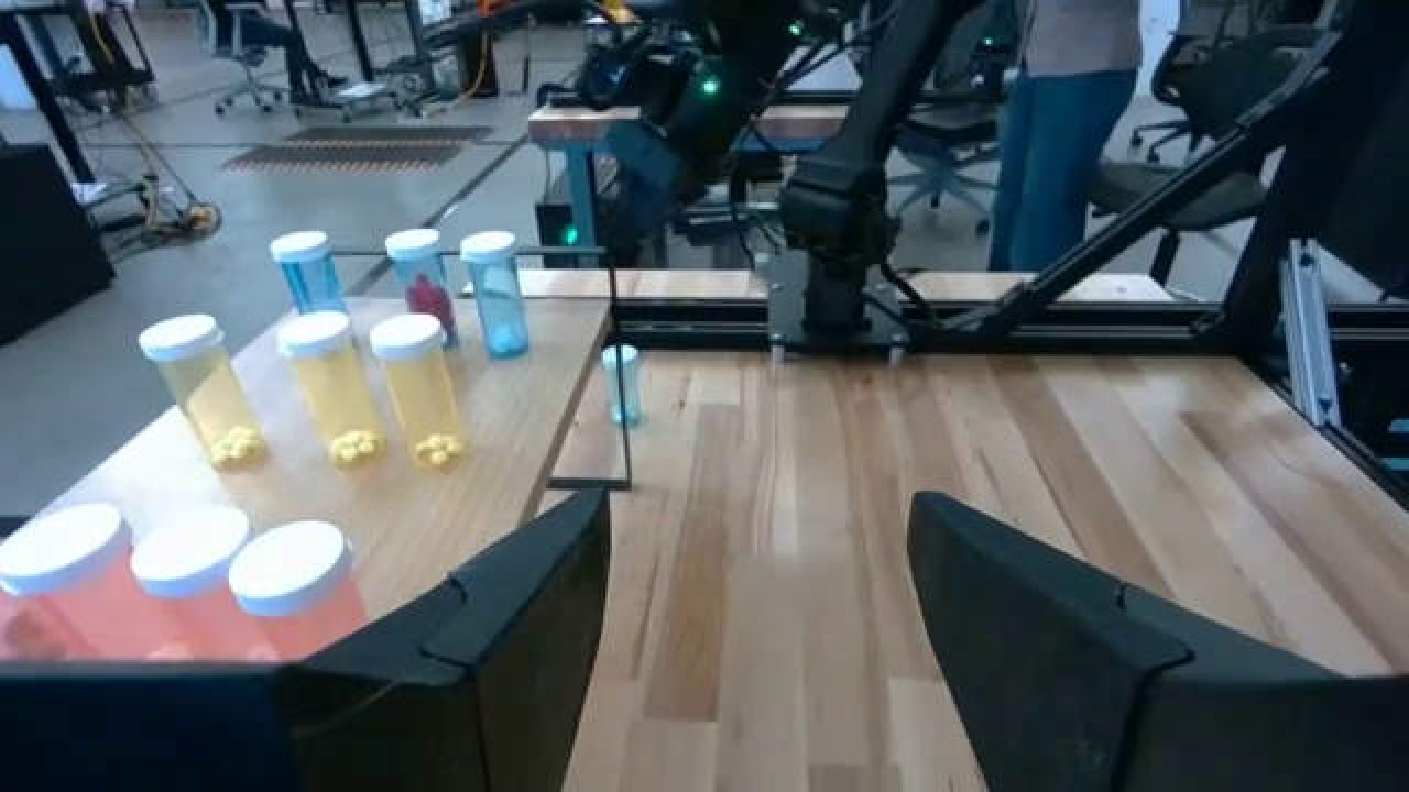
Prompt: How far does the camera sit from the white cap at 67,546? Reply in plain English.
Response: The camera is 18.1cm from the white cap at 67,546.

Prompt: Camera distance of the yellow medicine bottle at 315,333? Reply in plain English.
Response: 27.8cm from the camera.

Prompt: Estimate how far the white cap at 67,546 lies from the yellow medicine bottle at 315,333 in the physical scene. Reply in plain English.
Response: Somewhere around 11.7cm.

Prompt: What's the physical length of the yellow medicine bottle at 315,333? Reply in plain English.
Response: Best guess, 6.7cm.

